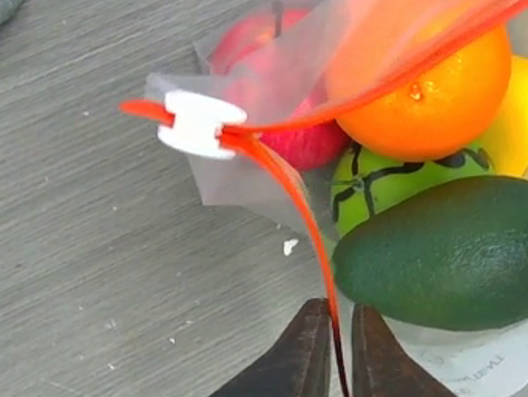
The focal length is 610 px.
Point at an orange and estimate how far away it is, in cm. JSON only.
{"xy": [409, 125], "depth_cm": 22.4}
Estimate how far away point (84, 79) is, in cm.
32.3
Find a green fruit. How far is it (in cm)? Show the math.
Location: (474, 254)
Edges: (457, 179), (457, 329)
Apparent size = 329 - 179 = 150 px
True size ≈ 5.7 cm
Distance = focal length * true size / apparent size = 610 * 5.7 / 150 = 23.2 cm
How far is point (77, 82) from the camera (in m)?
0.323
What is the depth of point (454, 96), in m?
0.220
